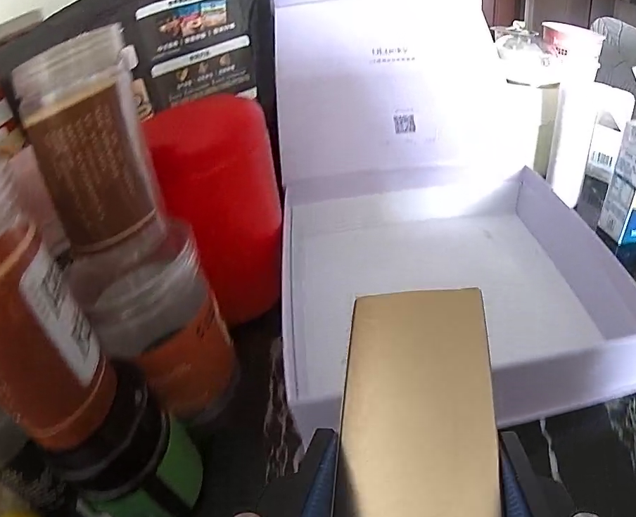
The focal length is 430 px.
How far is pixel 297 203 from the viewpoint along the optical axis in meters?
0.381

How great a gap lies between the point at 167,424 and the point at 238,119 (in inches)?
7.19

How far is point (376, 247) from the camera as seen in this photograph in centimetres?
37.3

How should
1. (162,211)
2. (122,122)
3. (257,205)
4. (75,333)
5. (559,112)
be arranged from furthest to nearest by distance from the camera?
(559,112) > (257,205) > (162,211) > (122,122) > (75,333)

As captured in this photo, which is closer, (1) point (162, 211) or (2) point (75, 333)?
(2) point (75, 333)

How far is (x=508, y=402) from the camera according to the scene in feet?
0.690

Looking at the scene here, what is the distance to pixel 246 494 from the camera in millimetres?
216

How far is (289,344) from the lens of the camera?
0.227 meters

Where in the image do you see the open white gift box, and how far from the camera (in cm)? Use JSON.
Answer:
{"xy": [582, 276], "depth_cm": 28.4}

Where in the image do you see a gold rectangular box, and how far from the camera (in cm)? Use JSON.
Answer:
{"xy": [417, 437], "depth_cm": 10.5}

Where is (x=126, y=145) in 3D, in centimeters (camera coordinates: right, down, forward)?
(-9.4, -5.6, 19.1)

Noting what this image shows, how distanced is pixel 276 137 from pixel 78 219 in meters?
0.234

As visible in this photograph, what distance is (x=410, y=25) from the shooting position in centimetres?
40.2

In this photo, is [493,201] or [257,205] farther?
[493,201]

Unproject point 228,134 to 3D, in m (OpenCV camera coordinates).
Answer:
(-0.057, -0.076, 0.256)

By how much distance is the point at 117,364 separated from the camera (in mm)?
203

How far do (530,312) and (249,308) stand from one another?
0.208m

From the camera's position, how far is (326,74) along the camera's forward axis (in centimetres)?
39.3

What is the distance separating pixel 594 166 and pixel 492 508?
0.501 metres

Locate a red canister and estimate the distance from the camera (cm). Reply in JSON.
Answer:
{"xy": [217, 205], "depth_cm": 26.5}
